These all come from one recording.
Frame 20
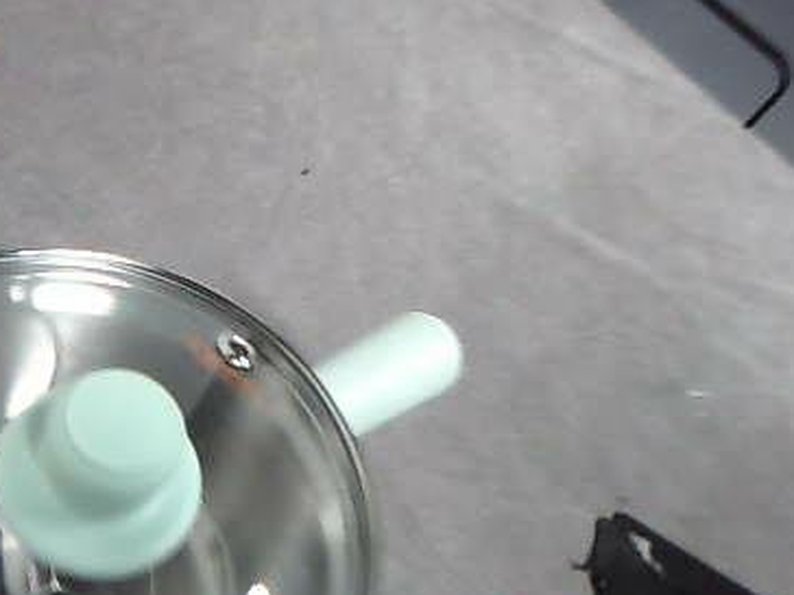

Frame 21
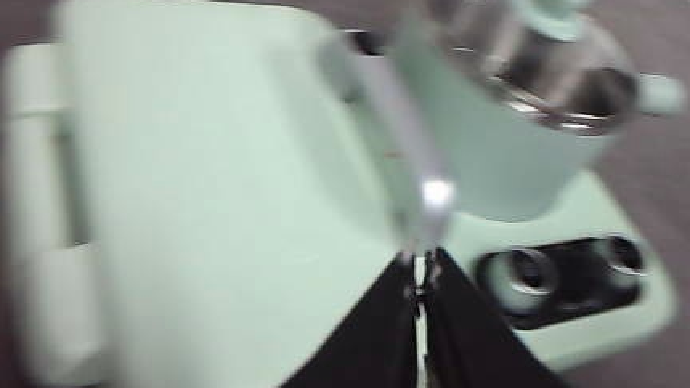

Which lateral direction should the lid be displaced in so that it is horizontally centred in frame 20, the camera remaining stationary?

right

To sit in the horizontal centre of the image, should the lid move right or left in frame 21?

left

